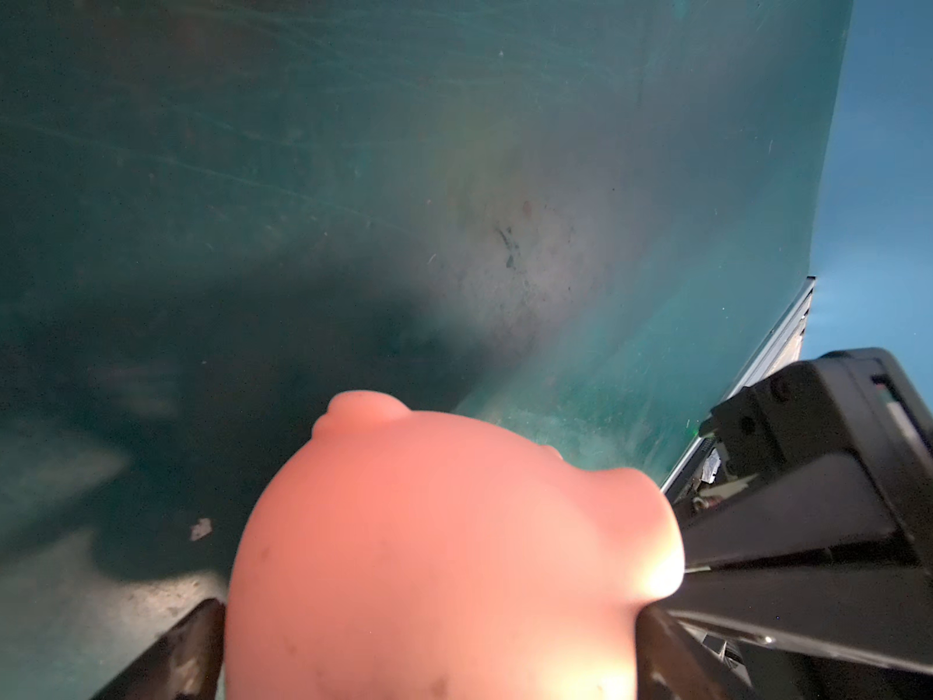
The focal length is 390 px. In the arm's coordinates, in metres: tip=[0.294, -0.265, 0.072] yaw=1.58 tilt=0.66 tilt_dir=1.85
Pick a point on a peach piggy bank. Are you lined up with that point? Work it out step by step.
Peach piggy bank: pixel (449, 567)
Going straight down, the gripper lands at: (423, 585)
Error right in the image ≈ -0.006 m (measured in the arm's xy plane; from this camera angle, the point appears right of the landing spot)
Error up in the image ≈ 0.020 m
Image right, in the arm's axes = (cos(yaw), sin(yaw)) = (cos(1.58), sin(1.58)) = (-0.009, 1.000)
Image up, in the arm's axes = (-sin(yaw), cos(yaw)) = (-1.000, -0.009)
Move = error right * image right + error up * image up = -0.006 * (-0.009, 1.000) + 0.020 * (-1.000, -0.009) = (-0.020, -0.006) m
New position = tip + move = (0.294, -0.265) + (-0.020, -0.006) = (0.274, -0.271) m
Length of the move = sqrt((-0.020)^2 + (-0.006)^2) = 0.021 m
Lined up (within 0.02 m)? 0.021 >= 0.02, so no
